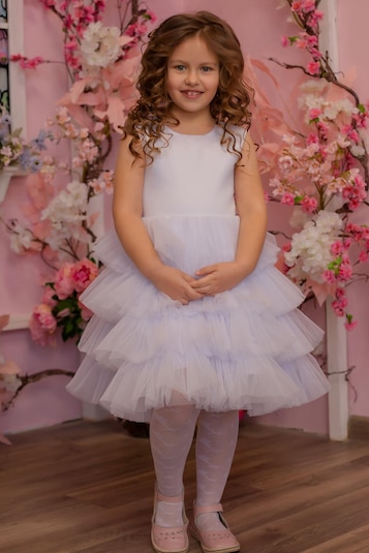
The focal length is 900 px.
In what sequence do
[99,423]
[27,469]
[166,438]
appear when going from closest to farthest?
[166,438]
[27,469]
[99,423]

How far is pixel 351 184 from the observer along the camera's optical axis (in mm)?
2775

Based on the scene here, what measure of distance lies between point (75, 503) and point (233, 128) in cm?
108

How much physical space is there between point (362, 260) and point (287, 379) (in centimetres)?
90

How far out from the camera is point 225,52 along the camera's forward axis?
208 cm

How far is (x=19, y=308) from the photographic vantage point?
3.27 m

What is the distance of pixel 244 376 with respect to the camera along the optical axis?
1.91 m

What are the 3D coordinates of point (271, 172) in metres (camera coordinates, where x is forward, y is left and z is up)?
(3.14, -0.30, 0.36)

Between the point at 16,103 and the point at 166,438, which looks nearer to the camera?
the point at 166,438

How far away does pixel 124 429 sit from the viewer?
3274 millimetres

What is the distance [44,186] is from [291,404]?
159 cm

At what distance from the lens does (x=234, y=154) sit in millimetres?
2161

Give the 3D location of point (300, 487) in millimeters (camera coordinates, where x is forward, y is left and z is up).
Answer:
(2508, -323, -588)

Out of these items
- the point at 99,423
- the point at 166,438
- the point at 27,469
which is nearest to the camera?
the point at 166,438

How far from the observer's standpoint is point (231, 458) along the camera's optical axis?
7.05 feet

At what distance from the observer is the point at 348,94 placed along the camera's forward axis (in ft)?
9.66

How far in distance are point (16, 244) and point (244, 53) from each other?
3.54 ft

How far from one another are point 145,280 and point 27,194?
135 centimetres

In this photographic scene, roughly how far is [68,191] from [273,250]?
1.23 m

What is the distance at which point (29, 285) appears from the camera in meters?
3.30

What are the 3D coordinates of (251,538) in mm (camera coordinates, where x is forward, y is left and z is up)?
(2115, -158, -615)

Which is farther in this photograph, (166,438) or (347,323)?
(347,323)

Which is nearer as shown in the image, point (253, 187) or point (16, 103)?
point (253, 187)
